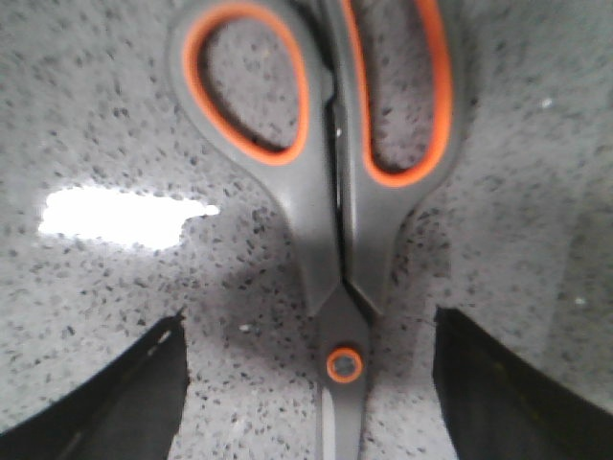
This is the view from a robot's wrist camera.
[request] In the tool frame, what's the up-or-down component of the offset to the scissors at (331, 220) from the tool axis, in mm?
[reply] up 25
[request] remaining TCP advance to the scissors at (331, 220), in mm?
[reply] 24
